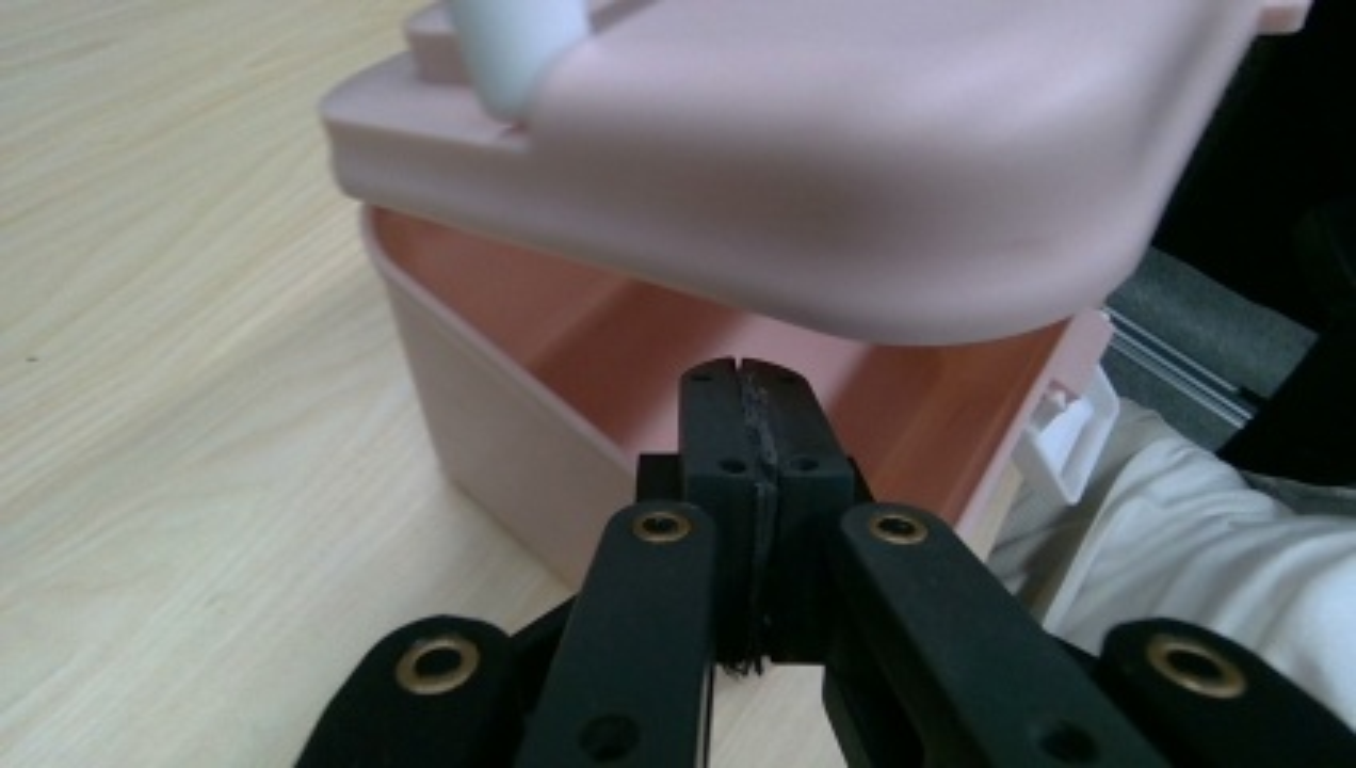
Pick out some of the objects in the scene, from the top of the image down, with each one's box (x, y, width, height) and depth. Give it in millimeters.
- pink plastic box: [323, 0, 982, 582], 74 mm
- pink plastic lid: [323, 0, 972, 342], 73 mm

